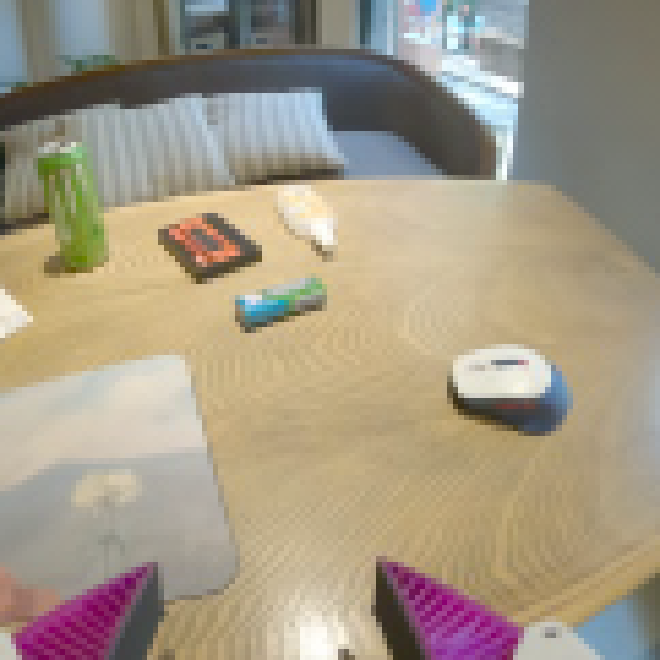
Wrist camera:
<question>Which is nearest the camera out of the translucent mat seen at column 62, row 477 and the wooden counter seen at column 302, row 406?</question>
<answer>translucent mat</answer>
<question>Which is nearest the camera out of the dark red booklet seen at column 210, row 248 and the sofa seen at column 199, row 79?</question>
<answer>dark red booklet</answer>
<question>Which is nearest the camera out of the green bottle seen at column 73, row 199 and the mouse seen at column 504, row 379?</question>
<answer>mouse</answer>
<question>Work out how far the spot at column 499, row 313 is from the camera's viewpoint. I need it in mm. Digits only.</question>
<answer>474</answer>
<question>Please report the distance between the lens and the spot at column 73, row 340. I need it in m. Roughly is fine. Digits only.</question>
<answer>0.40</answer>
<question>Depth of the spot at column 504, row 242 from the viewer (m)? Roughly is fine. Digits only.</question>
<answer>0.60</answer>
